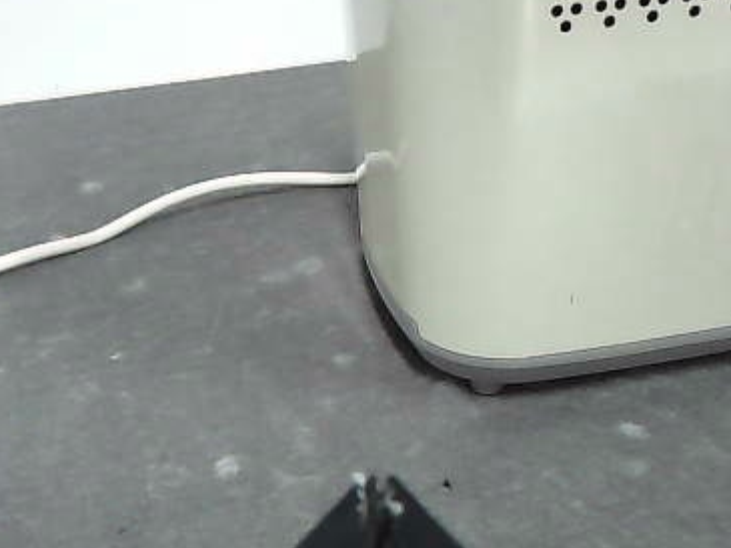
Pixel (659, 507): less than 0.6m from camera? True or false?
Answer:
True.
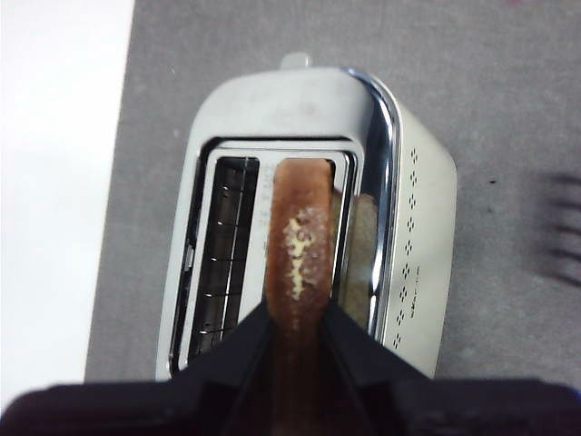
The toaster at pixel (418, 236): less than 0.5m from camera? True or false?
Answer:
True.
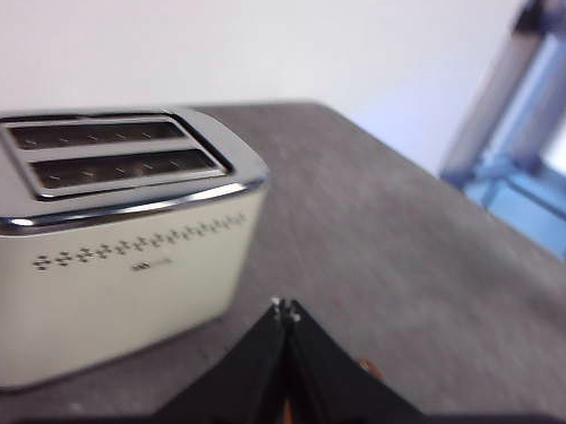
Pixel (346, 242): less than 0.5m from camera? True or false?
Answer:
False.
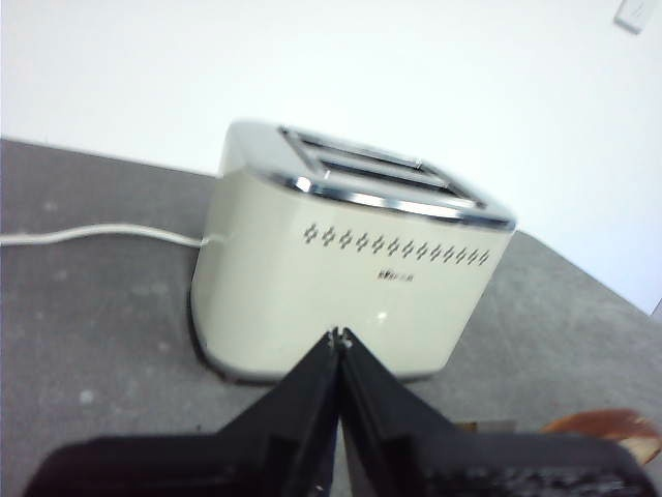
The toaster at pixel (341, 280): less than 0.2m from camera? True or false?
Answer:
False.
